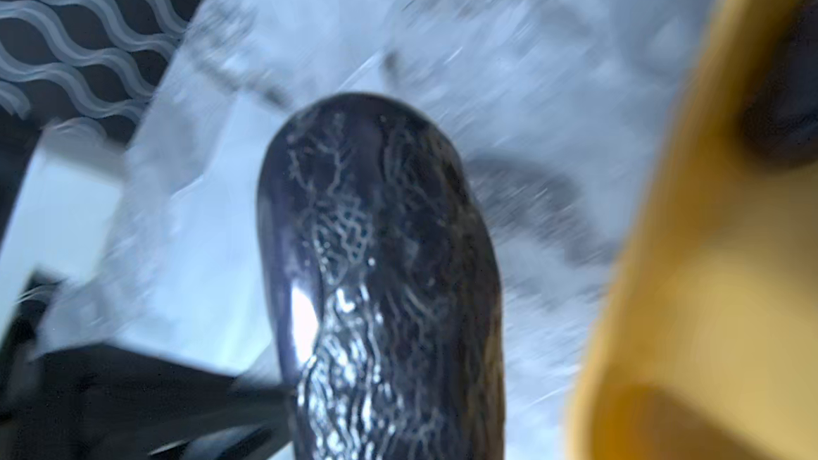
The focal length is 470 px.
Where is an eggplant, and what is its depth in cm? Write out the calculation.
Pixel: (383, 296)
Edges: (286, 407), (503, 379)
Apparent span = √((503 - 286)² + (407 - 379)²) = 219 px
True span ≈ 3.4 cm
Distance = focal length · true span / apparent span = 470 · 3.4 / 219 = 7.3 cm
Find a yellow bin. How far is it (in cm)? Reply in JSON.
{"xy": [776, 392], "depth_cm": 19.8}
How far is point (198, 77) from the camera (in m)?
0.472
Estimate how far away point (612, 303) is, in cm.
17.2
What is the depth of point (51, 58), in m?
0.486
